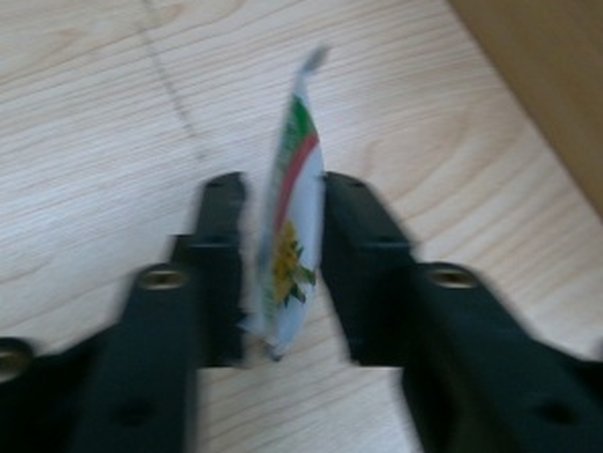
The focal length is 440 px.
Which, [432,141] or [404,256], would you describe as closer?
[404,256]

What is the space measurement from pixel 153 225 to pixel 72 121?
5.4 centimetres

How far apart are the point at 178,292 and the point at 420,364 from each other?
0.136ft

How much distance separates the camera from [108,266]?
0.146 metres

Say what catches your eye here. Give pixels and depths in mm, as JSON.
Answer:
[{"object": "packet", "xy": [290, 223], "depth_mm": 100}]

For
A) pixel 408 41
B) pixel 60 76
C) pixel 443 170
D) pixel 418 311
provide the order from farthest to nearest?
pixel 408 41 > pixel 443 170 > pixel 60 76 > pixel 418 311

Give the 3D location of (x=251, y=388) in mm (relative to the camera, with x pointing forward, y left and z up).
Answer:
(144, 17, -53)

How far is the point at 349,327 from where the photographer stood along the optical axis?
8.9 centimetres

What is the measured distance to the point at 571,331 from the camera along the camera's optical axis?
180 millimetres

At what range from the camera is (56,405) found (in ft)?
0.197

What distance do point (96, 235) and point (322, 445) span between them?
0.340ft

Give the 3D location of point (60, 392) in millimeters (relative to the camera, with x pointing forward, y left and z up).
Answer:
(61, 35, -24)

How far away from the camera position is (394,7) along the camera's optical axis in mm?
224

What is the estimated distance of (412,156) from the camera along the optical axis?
0.193 m

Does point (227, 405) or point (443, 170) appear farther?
point (443, 170)

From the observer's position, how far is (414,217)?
182 millimetres

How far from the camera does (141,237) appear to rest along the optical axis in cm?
15.2

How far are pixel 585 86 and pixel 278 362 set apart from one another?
163mm
